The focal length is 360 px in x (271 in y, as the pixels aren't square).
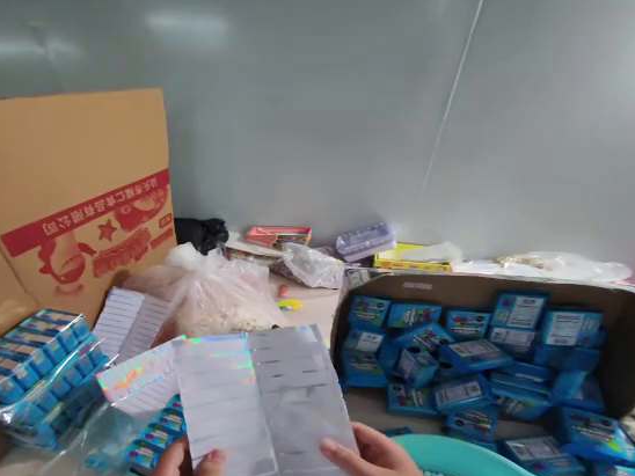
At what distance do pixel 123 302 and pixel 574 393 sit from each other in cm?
96.2

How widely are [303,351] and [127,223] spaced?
25.94 inches

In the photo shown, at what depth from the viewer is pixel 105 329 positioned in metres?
0.762

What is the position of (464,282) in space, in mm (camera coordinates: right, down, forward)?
(292, 123, 786)

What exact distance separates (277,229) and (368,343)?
2.293 feet

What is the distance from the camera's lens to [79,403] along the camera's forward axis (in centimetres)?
58.4

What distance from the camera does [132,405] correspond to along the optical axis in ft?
1.837

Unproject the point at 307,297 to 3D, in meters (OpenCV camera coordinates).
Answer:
(-0.028, 0.241, 1.118)

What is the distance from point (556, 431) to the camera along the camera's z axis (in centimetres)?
65.1

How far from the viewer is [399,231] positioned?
4.240ft

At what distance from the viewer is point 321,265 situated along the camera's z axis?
44.46 inches

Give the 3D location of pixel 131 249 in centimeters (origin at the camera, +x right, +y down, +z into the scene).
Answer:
(-46.3, 3.1, 85.9)

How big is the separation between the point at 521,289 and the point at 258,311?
565 mm

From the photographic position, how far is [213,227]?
1297 mm

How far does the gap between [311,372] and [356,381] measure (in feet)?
1.330

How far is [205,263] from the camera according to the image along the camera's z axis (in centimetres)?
85.3

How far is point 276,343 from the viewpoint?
0.368m

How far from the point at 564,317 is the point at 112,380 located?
86.3 cm
